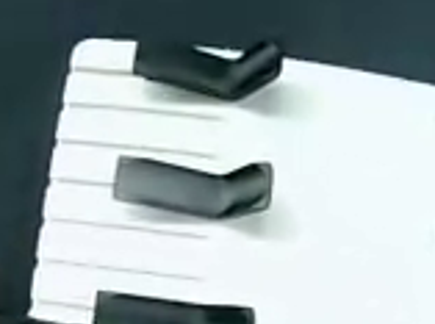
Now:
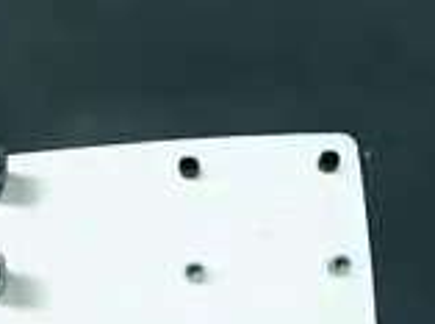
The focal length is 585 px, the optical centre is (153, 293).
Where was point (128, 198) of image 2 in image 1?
[395, 135]
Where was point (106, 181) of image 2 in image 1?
[367, 110]
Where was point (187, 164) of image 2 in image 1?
out of view
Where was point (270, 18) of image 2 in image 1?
out of view
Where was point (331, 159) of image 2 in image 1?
out of view
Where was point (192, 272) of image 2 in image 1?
out of view
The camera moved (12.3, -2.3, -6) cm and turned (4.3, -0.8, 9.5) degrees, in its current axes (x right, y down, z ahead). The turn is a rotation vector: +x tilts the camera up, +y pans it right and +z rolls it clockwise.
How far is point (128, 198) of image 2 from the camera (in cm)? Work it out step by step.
Same point in image 1: (395, 135)
Lens distortion: too large to triangulate
Depth by eye: about 33.2 cm
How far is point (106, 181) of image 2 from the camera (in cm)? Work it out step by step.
Same point in image 1: (367, 110)
Lens distortion: too large to triangulate
Depth by eye: about 33.5 cm
